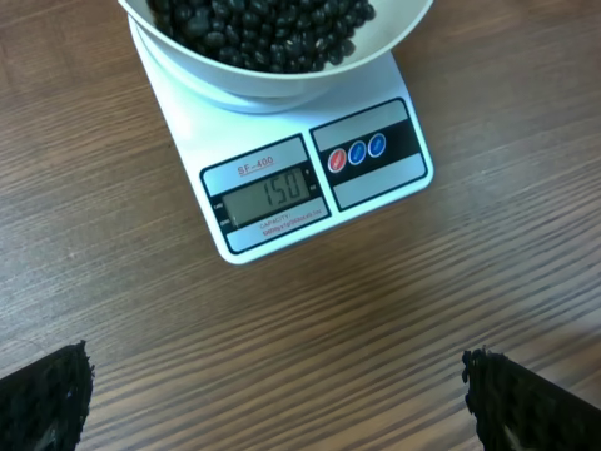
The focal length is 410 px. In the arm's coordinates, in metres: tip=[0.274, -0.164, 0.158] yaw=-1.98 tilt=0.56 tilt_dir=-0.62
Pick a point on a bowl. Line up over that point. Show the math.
Bowl: pixel (262, 85)
Spot straight below the gripper: (252, 302)
Gap right in the picture ≈ -0.001 m
Gap up in the picture ≈ 0.103 m
Picture right, in the arm's axes = (cos(yaw), sin(yaw)) = (cos(-1.98), sin(-1.98)) = (-0.398, -0.917)
Picture up, in the arm's axes = (-sin(yaw), cos(yaw)) = (0.917, -0.398)
Move = gap right × picture right + gap up × picture up = -0.001 × (-0.398, -0.917) + 0.103 × (0.917, -0.398) = (0.095, -0.040) m
New position = tip + move = (0.274, -0.164) + (0.095, -0.040) = (0.369, -0.204) m
Length of the move = √(0.095² + (-0.040)²) = 0.103 m
Already lined up (within 0.02 m)? 0.103 ≥ 0.02, so no
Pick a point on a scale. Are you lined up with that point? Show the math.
Scale: pixel (182, 125)
Spot straight below the gripper: (252, 302)
Gap right in the picture ≈ -0.045 m
Gap up in the picture ≈ 0.106 m
Picture right, in the arm's axes = (cos(yaw), sin(yaw)) = (cos(-1.98), sin(-1.98)) = (-0.398, -0.917)
Picture up, in the arm's axes = (-sin(yaw), cos(yaw)) = (0.917, -0.398)
Move = gap right × picture right + gap up × picture up = -0.045 × (-0.398, -0.917) + 0.106 × (0.917, -0.398) = (0.115, -0.001) m
New position = tip + move = (0.274, -0.164) + (0.115, -0.001) = (0.389, -0.165) m
Length of the move = √(0.115² + (-0.001)²) = 0.115 m
Lined up (within 0.02 m)? 0.115 ≥ 0.02, so no
